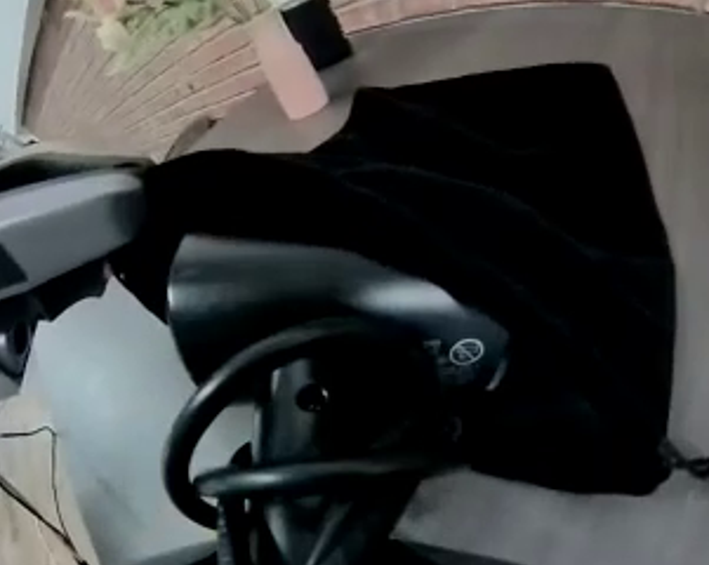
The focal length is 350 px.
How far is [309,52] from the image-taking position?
22.30 inches

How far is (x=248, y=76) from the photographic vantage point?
37.93 inches

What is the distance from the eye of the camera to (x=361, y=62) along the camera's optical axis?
1.727 ft

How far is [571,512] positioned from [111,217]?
0.626 feet

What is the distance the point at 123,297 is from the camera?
0.346 meters

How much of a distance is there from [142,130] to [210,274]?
1.965 m

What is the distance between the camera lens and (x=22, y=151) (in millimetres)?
133

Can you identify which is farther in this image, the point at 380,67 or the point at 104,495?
the point at 380,67

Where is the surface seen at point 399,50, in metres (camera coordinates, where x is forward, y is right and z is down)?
(0.503, 0.070, -0.344)

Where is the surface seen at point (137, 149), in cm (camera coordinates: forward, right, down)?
(181.7, -119.9, -81.2)

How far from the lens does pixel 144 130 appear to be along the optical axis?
1.581 m

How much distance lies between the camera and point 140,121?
1532 mm

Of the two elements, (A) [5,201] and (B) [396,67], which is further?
(B) [396,67]

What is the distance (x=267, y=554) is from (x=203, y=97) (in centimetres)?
138.5

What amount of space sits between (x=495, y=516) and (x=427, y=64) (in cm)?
46.9

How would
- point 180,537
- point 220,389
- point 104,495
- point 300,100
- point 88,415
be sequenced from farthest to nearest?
point 300,100 → point 88,415 → point 104,495 → point 180,537 → point 220,389

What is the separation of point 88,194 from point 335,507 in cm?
12.5

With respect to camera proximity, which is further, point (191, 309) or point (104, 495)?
point (104, 495)

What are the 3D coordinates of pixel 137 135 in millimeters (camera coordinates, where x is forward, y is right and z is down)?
(1675, -1108, -829)

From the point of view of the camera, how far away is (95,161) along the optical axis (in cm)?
12.7

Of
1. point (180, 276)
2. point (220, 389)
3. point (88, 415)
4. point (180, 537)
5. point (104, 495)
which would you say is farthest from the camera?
point (88, 415)

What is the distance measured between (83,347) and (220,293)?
34.7cm

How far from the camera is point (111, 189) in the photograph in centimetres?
10.5
